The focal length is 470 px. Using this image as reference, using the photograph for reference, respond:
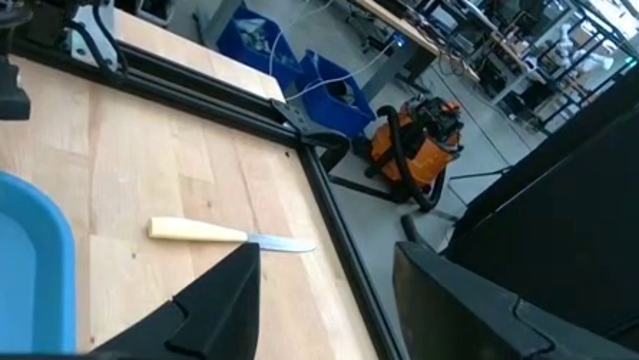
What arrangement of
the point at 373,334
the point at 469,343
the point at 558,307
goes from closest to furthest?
the point at 469,343 → the point at 373,334 → the point at 558,307

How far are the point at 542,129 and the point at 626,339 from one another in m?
3.320

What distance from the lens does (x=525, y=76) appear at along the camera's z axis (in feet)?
15.959

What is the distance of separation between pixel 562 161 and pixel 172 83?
8.124 ft

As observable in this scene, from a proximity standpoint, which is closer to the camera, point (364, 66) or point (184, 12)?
point (184, 12)

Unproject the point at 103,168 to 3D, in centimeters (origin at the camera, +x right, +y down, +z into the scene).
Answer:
(-20.6, -1.1, 42.2)

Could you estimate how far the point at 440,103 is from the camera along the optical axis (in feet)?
9.087

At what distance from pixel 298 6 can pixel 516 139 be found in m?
2.465

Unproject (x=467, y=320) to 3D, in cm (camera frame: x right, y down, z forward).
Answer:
(2.3, 2.2, 7.3)

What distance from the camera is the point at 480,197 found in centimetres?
305.4

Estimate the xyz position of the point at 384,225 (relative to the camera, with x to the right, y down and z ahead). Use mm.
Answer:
(347, 249, 2548)

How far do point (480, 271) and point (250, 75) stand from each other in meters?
2.198

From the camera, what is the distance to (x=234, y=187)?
20.89 inches

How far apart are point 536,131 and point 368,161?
2782 mm

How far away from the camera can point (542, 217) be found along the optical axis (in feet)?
8.103

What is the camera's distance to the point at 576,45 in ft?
15.685

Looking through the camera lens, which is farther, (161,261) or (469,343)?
(161,261)

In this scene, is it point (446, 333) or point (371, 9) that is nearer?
point (446, 333)

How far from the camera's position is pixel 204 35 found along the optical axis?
2.593 m

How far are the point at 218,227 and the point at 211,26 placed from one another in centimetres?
234.7

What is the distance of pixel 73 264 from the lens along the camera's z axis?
0.316m

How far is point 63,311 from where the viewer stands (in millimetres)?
288

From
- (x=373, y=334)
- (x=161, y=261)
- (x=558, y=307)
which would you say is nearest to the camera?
(x=161, y=261)
